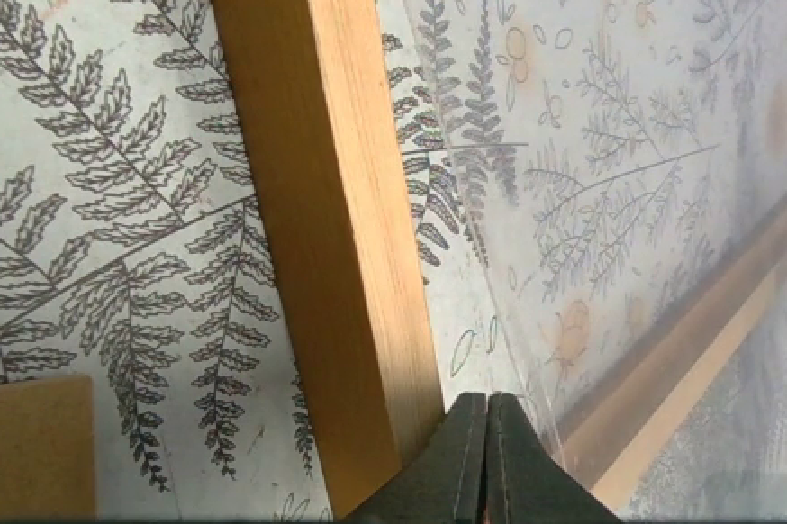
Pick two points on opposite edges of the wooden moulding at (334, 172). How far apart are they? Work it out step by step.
Physical size ≈ 2.4 cm
Endpoints: (257, 190), (399, 158)
Size in pixels = √((399 − 257)² + (190 − 158)²) = 146 px
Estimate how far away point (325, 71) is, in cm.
11.4
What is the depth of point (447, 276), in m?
0.175
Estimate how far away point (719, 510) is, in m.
0.371
